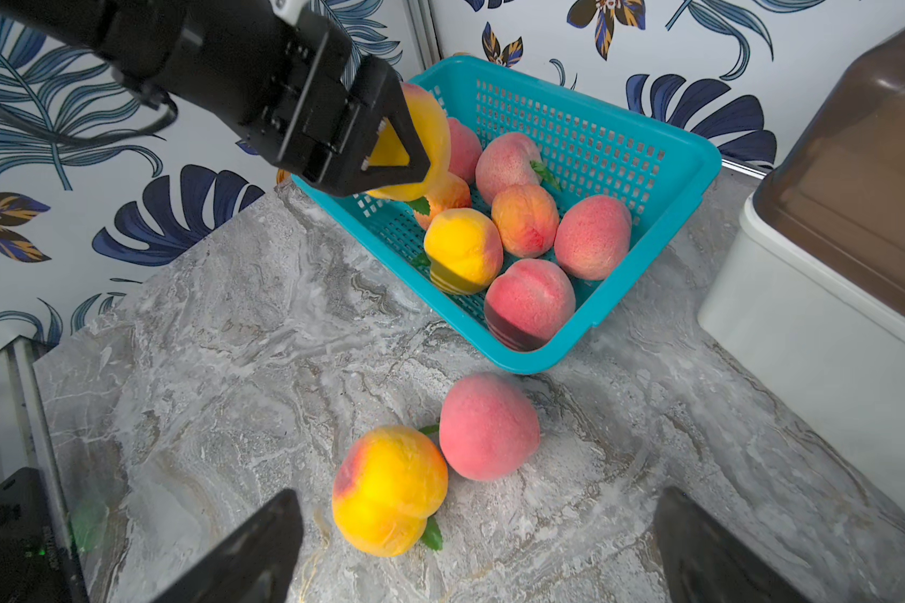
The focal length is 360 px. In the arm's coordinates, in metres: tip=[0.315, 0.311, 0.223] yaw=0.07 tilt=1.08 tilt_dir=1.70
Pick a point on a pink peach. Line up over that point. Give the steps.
Pink peach: at (532, 301)
Spot straight below the gripper: (518, 554)
Offset right in the picture: about 0.022 m
Offset up in the picture: about 0.155 m
Picture right, in the arm's axes = (cos(yaw), sin(yaw)) = (cos(0.07), sin(0.07)) = (0.998, 0.070)
Picture up, in the arm's axes = (-sin(yaw), cos(yaw)) = (-0.070, 0.998)
Move = offset right * picture right + offset up * picture up = 0.022 * (0.998, 0.070) + 0.155 * (-0.070, 0.998) = (0.011, 0.156) m
New position = tip + move = (0.315, 0.311) + (0.011, 0.156) = (0.326, 0.467) m
Distance to move = sqrt(0.011^2 + 0.156^2) = 0.156 m
Already lined up (within 0.02 m)? 0.156 >= 0.02, so no
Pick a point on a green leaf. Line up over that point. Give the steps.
Green leaf: at (538, 167)
Spot straight below the gripper: (518, 554)
Offset right in the picture: about 0.044 m
Offset up in the picture: about 0.342 m
Picture right, in the arm's axes = (cos(yaw), sin(yaw)) = (cos(0.07), sin(0.07)) = (0.998, 0.070)
Picture up, in the arm's axes = (-sin(yaw), cos(yaw)) = (-0.070, 0.998)
Move = offset right * picture right + offset up * picture up = 0.044 * (0.998, 0.070) + 0.342 * (-0.070, 0.998) = (0.020, 0.344) m
New position = tip + move = (0.315, 0.311) + (0.020, 0.344) = (0.335, 0.655) m
Distance to move = sqrt(0.020^2 + 0.344^2) = 0.345 m
Already lined up (within 0.02 m)? 0.345 >= 0.02, so no
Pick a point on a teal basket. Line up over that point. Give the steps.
Teal basket: at (610, 151)
Spot straight below the gripper: (518, 554)
Offset right in the picture: about 0.115 m
Offset up in the picture: about 0.320 m
Picture right, in the arm's axes = (cos(yaw), sin(yaw)) = (cos(0.07), sin(0.07)) = (0.998, 0.070)
Picture up, in the arm's axes = (-sin(yaw), cos(yaw)) = (-0.070, 0.998)
Move = offset right * picture right + offset up * picture up = 0.115 * (0.998, 0.070) + 0.320 * (-0.070, 0.998) = (0.092, 0.327) m
New position = tip + move = (0.315, 0.311) + (0.092, 0.327) = (0.407, 0.638) m
Distance to move = sqrt(0.092^2 + 0.327^2) = 0.340 m
Already lined up (within 0.02 m)? 0.340 >= 0.02, so no
